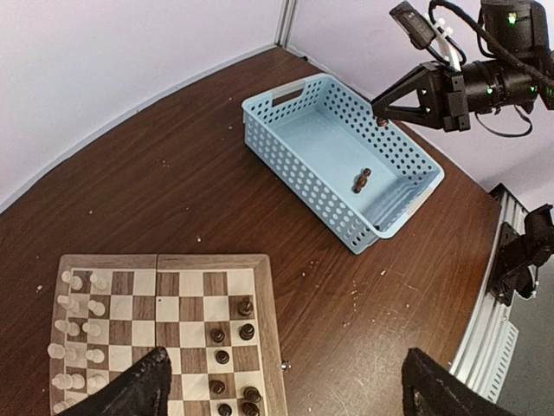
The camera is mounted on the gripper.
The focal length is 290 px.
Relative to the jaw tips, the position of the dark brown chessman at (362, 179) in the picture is higher.
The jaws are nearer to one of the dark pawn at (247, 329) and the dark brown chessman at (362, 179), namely the dark pawn.
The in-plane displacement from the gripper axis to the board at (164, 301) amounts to 145 millimeters left and 134 millimeters down.
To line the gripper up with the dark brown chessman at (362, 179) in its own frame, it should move 124 millimeters right and 53 millimeters down.
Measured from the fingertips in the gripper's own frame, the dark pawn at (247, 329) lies 42 millimeters left, 141 millimeters down and 151 millimeters forward.
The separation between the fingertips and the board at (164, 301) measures 269 millimeters.
